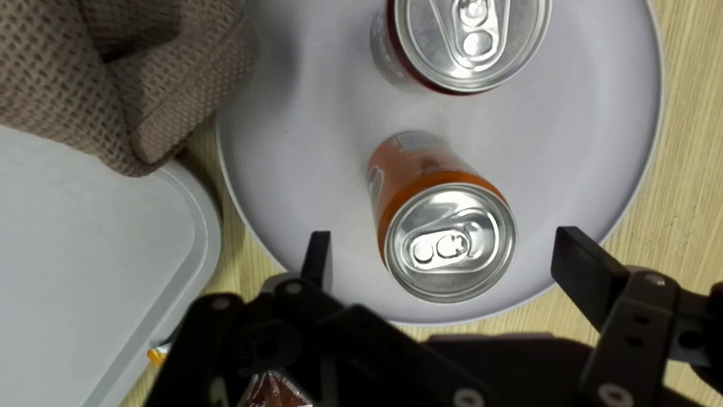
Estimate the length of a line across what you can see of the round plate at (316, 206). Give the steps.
Physical size ~ 26.4 cm
Opposite edges: (221, 162), (648, 162)
Size in the image = 648 - 221 = 427 px
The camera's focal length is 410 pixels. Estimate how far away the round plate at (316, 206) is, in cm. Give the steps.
Distance from the camera = focal length * physical size / size in the image = 410 * 26.4 / 427 = 25.3 cm
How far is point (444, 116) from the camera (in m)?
0.25
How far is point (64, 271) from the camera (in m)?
0.27
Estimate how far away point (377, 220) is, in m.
0.18
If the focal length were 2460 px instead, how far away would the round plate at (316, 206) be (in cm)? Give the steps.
Distance from the camera = focal length * physical size / size in the image = 2460 * 26.4 / 427 = 152.1 cm
